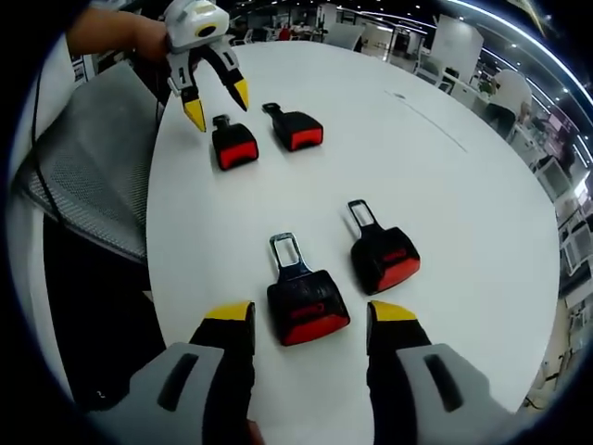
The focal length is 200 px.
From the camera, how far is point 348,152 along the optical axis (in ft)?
0.87

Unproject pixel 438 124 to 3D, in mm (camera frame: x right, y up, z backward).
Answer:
(366, 261, -380)

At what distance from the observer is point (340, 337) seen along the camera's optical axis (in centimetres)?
13.2

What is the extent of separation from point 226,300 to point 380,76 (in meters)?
0.81

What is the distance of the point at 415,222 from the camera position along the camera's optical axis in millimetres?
203

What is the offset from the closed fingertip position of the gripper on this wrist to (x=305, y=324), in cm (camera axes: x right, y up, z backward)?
(-0.1, -0.8, 0.4)

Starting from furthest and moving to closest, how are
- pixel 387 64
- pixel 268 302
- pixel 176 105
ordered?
pixel 387 64, pixel 176 105, pixel 268 302

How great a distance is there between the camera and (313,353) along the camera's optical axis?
0.12 metres

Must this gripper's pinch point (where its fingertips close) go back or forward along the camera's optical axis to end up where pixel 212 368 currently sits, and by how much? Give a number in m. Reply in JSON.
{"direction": "back", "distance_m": 0.075}

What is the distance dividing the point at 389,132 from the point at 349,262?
0.29 meters

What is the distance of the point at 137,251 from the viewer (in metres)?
0.15

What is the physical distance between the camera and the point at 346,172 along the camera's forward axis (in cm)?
23.8

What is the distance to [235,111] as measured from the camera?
32.7cm

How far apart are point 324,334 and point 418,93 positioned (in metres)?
0.78

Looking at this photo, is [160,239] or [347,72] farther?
[347,72]

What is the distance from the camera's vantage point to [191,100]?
18.9 centimetres

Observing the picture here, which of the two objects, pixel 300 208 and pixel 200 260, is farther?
pixel 300 208

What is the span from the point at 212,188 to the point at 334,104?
0.32 m

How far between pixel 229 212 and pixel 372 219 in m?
0.14

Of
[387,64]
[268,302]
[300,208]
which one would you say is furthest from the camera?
[387,64]

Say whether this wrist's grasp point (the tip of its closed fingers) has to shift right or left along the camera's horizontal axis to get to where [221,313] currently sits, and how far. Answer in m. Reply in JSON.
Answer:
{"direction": "left", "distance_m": 0.047}

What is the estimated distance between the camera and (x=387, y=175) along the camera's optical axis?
24.5cm

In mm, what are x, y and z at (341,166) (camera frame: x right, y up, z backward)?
(52, 73, -246)

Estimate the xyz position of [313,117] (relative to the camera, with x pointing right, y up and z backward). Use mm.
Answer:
(23, 193, -323)

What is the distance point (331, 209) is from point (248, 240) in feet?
0.29

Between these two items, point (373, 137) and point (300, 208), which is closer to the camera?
point (300, 208)

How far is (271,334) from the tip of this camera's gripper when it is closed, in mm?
35
